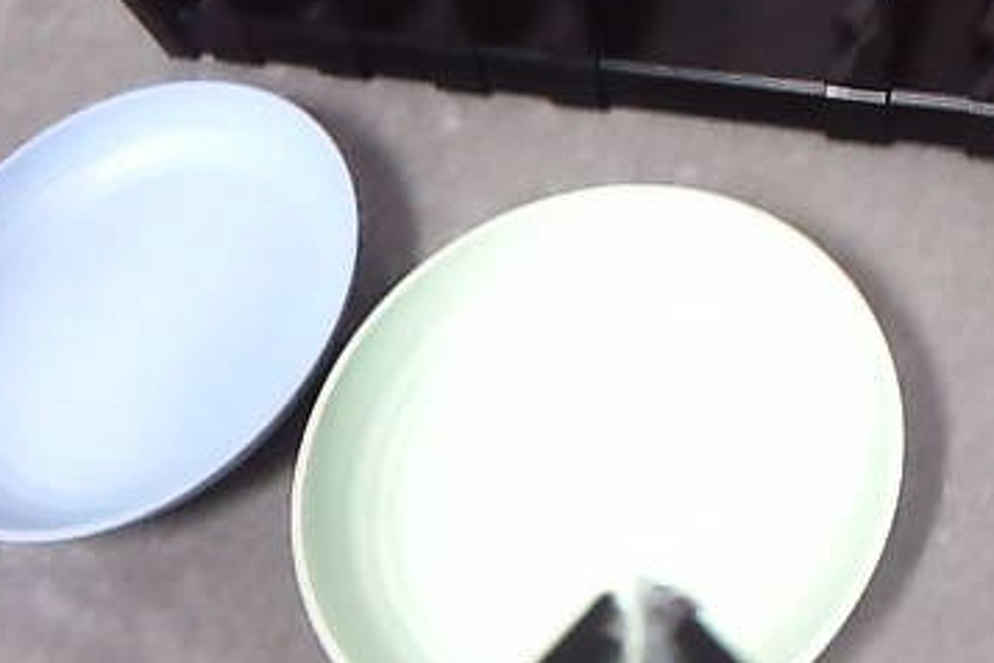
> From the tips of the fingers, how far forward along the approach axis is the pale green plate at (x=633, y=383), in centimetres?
29 cm forward.
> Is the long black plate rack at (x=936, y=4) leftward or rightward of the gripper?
Hmm, right.
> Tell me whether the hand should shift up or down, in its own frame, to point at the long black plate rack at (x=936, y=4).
Shift up.
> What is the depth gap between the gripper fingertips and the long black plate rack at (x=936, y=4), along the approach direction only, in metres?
Estimated 0.36 m.
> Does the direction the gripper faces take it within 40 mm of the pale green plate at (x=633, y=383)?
No.
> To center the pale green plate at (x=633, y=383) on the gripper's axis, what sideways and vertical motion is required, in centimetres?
Shift 1 cm left and 9 cm down.
